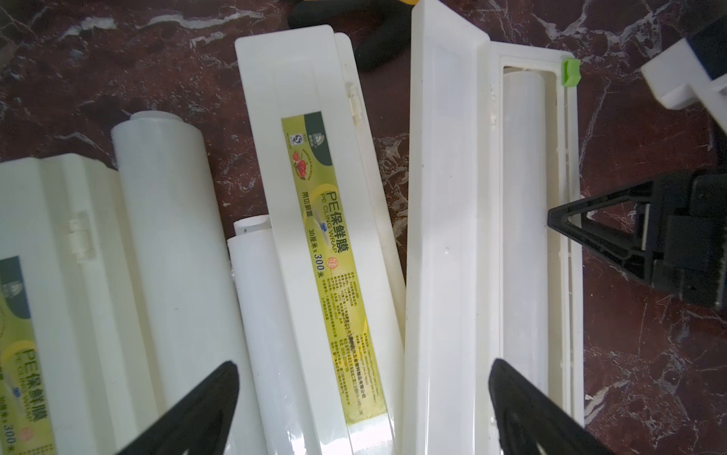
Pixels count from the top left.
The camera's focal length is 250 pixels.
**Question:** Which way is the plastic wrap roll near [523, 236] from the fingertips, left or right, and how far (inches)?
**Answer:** right: 5.7

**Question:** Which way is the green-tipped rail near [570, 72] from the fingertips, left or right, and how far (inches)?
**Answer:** right: 7.3

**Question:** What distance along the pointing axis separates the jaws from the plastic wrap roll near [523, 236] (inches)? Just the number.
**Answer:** 5.4

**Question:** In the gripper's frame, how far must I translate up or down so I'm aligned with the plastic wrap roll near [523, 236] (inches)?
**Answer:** down: 0.8

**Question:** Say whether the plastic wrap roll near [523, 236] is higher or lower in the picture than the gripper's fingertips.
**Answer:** higher

